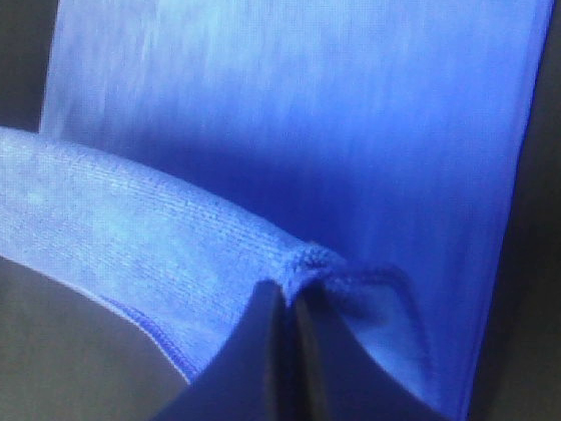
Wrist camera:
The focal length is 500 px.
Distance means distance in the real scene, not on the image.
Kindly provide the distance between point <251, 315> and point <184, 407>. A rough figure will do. They're about 3 cm apart.
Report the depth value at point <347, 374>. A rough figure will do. Roughly 8 cm from the viewpoint.
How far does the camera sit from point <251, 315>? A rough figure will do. It's 10 cm away.
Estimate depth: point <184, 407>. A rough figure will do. The camera is 7 cm from point <184, 407>.
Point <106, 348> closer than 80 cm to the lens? yes
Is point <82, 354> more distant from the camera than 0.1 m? yes
